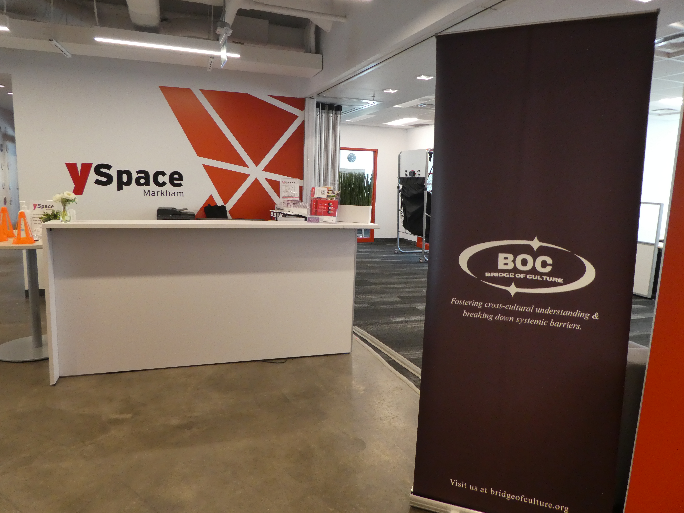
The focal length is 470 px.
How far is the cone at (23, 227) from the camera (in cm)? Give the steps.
Edges: (23, 211), (16, 244)
Physical size ≈ 25.3 cm
Size in pixels = √((23 − 16)² + (244 − 211)²) = 34 px
Depth = focal length × physical size ÷ size in pixels = 470 × 25.3 ÷ 34 = 349.7 cm
